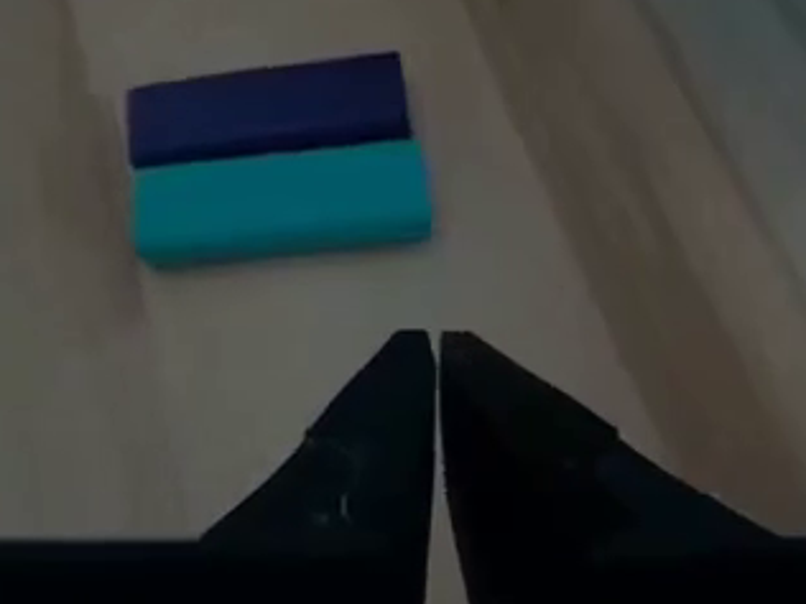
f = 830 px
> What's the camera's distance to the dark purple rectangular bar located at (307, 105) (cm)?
22.4
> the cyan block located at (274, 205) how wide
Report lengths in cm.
2.6
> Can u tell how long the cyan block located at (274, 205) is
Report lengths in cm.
7.6
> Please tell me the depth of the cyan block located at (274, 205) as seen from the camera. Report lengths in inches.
8.5
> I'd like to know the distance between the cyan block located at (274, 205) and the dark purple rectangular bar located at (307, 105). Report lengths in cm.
3.0
